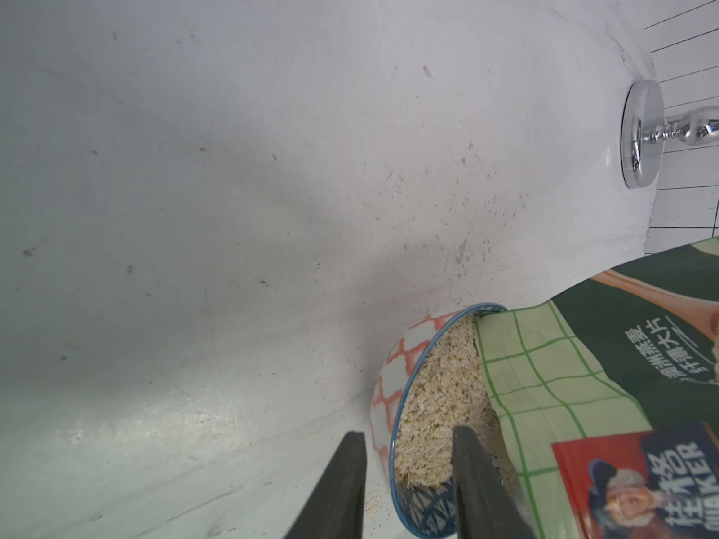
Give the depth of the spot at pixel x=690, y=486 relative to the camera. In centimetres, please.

Maybe 8.3 centimetres.

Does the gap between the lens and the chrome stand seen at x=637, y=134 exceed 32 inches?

no

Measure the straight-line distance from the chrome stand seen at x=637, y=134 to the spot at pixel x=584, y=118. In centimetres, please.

~14.7 centimetres

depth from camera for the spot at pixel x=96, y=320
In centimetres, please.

Approximately 11.7 centimetres.

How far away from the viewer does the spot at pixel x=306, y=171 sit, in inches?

It's about 6.0 inches away.

